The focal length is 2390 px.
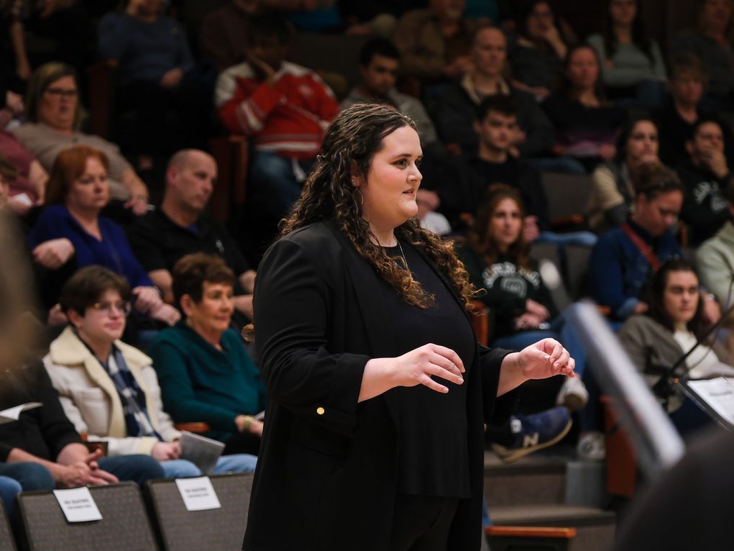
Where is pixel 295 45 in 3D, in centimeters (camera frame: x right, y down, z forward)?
(-40, -130, 1353)

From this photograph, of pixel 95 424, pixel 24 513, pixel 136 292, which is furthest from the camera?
pixel 136 292

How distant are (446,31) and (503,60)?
2.94 feet

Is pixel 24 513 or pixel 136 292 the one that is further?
pixel 136 292

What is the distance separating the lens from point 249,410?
8.51 m

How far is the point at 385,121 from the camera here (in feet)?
15.0

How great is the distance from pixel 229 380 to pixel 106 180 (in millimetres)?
1468

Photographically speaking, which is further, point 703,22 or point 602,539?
point 703,22

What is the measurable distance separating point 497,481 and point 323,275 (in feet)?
18.7

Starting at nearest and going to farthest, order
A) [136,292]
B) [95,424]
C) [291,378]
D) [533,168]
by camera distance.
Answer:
[291,378]
[95,424]
[136,292]
[533,168]

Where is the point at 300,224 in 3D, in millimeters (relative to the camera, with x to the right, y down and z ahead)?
(-129, -98, 4610)

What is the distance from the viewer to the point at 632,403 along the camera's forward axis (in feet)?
7.26

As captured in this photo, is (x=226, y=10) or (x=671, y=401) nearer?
(x=671, y=401)

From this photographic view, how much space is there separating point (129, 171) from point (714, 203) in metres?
3.84

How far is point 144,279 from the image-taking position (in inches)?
377

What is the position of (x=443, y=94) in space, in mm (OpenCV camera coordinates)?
(430, -1010, 13368)

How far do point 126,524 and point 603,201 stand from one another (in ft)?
21.5

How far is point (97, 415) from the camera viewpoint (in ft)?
25.6

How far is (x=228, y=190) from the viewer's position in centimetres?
1177

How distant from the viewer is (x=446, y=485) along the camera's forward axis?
4234mm

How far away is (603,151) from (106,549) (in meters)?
7.62

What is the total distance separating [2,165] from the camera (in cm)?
895

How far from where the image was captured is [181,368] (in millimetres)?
8328
